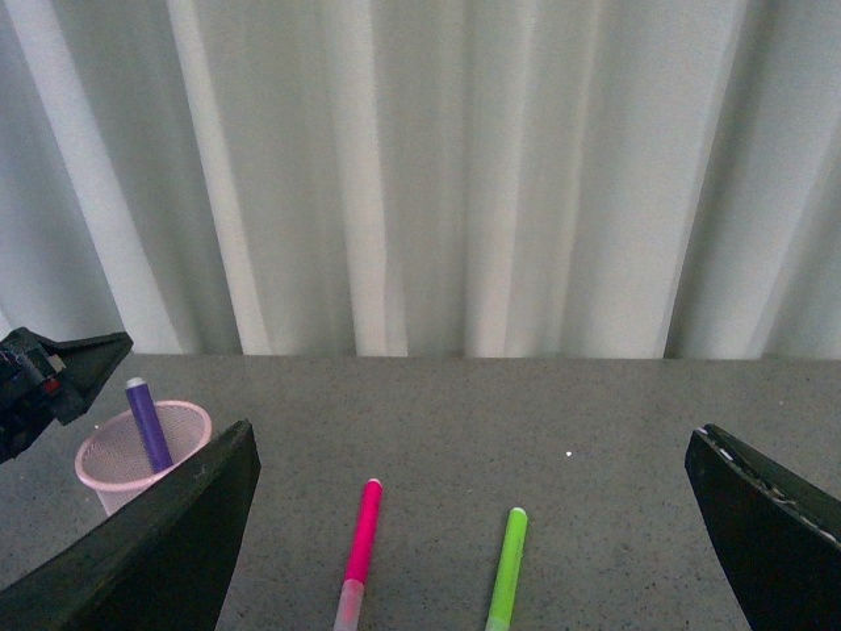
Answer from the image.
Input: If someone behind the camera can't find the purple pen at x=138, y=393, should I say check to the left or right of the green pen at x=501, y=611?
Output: left
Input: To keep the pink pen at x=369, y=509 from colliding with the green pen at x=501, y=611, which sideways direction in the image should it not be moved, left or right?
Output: right
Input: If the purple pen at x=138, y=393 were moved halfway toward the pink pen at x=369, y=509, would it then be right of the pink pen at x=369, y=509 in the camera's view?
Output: no
